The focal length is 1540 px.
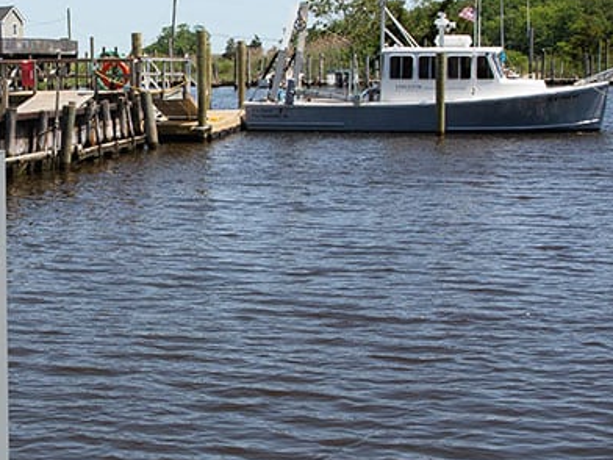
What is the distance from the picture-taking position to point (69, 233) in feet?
73.8

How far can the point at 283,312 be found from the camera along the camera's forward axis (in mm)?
15177

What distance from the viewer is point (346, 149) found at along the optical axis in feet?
141

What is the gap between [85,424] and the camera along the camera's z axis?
1022cm

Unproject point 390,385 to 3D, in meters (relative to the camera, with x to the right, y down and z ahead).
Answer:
(0.61, 1.16, 11.66)

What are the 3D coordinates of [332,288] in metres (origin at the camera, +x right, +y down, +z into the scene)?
(0.27, 0.63, 16.80)

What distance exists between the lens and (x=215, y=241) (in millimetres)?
21702

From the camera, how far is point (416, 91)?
46783 mm

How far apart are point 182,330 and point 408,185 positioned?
1820cm

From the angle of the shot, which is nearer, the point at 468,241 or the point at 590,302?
the point at 590,302

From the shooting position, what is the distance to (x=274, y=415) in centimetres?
1054

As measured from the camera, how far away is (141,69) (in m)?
47.8

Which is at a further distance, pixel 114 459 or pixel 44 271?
pixel 44 271

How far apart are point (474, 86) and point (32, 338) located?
34.1 m

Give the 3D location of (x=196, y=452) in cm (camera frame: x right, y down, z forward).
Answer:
(-68, 138, 951)

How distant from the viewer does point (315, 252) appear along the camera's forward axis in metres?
20.3

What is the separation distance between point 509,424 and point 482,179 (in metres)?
22.8

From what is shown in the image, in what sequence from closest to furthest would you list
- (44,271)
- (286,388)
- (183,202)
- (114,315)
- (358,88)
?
(286,388) < (114,315) < (44,271) < (183,202) < (358,88)

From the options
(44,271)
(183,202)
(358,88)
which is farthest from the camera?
(358,88)

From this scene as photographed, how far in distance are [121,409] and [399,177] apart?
23364 millimetres

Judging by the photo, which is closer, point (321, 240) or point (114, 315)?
point (114, 315)

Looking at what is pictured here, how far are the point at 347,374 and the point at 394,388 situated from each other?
0.62 metres

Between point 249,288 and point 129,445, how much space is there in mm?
7304
